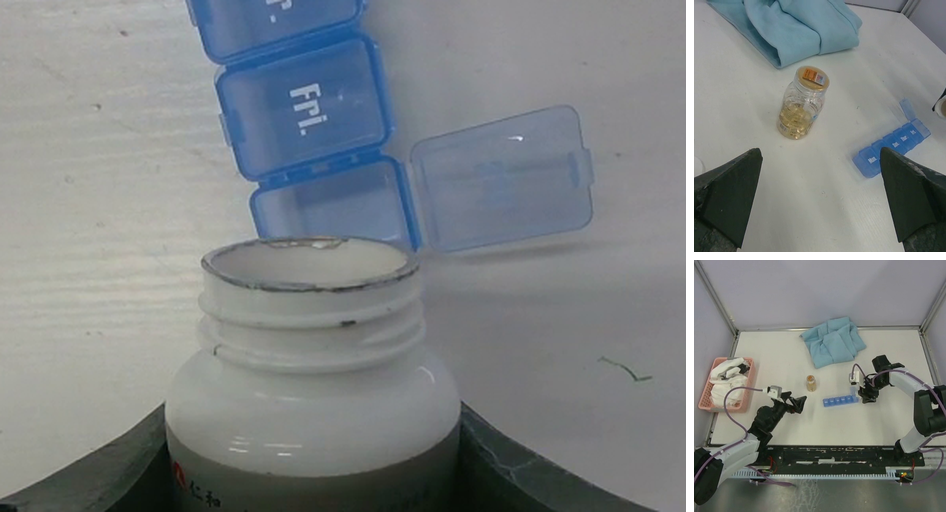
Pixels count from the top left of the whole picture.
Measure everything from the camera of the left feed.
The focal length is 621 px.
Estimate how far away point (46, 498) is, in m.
0.081
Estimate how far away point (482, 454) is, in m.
0.098
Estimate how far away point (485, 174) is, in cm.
14.3
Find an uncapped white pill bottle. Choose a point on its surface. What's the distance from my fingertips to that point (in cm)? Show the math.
Where the fingertips would meet: pixel (317, 396), depth ≈ 14.9 cm
Uncapped white pill bottle: pixel (314, 466), depth ≈ 8.5 cm
Forward = object depth - fingertip depth = 8.5 - 14.9 = -6.4 cm
Right of the fingertips ≈ 0.0 cm
Down from the fingertips ≈ 0.3 cm
Total distance = √(forward² + right² + down²) = √((-6.4)² + 0.0² + 0.3²) = 6.4 cm
